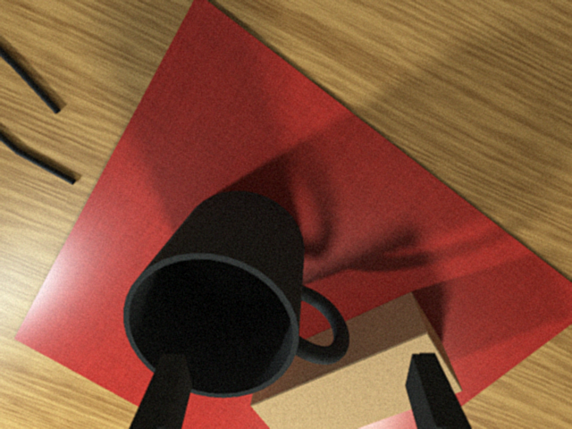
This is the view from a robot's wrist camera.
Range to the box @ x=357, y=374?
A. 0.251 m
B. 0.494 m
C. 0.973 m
A.
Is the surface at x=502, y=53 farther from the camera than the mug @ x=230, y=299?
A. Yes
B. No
B.
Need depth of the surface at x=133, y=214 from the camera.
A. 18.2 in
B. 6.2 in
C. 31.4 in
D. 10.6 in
D.
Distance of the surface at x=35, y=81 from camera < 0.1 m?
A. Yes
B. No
B.
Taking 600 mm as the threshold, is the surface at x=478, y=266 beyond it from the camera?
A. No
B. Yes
A.
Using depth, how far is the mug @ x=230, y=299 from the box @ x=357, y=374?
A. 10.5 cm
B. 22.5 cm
A.
